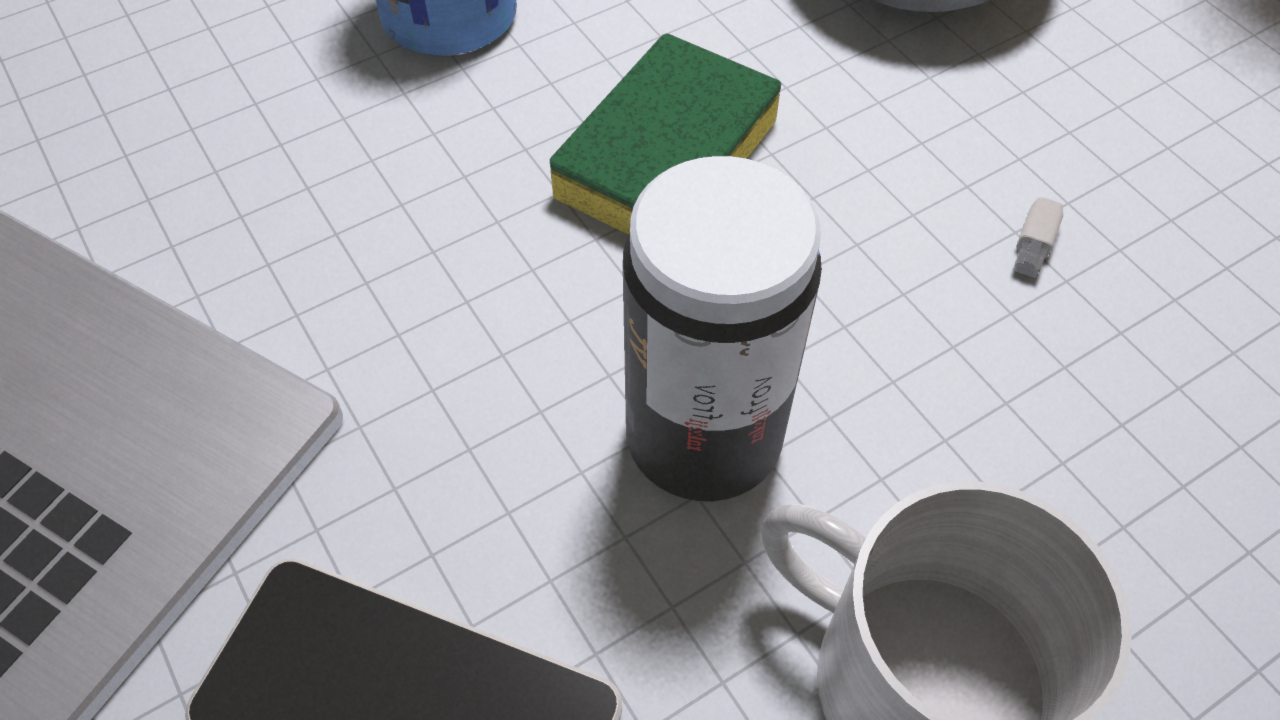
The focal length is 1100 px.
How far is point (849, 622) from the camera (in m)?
0.360
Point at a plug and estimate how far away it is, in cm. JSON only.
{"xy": [1038, 236], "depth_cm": 52.8}
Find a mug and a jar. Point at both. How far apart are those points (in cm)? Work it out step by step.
Mug: at (962, 609), depth ≈ 43.6 cm
Jar: at (716, 322), depth ≈ 35.5 cm
Difference in the image plane ≈ 15.1 cm
Depth difference = 43.6 - 35.5 = 8.1 cm
Distance = √(difference in the image plane² + depth difference²) = √(15.1² + 8.1²) = 17.1 cm
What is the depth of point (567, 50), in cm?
61.7
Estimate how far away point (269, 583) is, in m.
0.437
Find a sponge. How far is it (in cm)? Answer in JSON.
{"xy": [661, 127], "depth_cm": 54.6}
